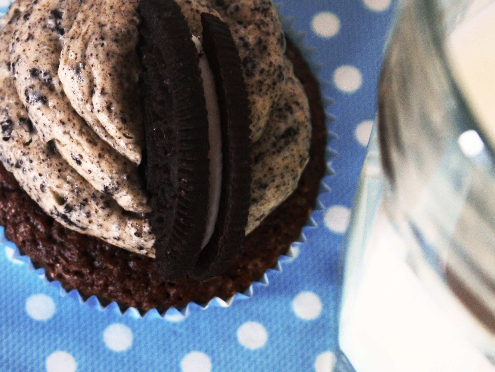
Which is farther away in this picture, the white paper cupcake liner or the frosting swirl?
the white paper cupcake liner
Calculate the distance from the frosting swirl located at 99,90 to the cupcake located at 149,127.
0.4 in
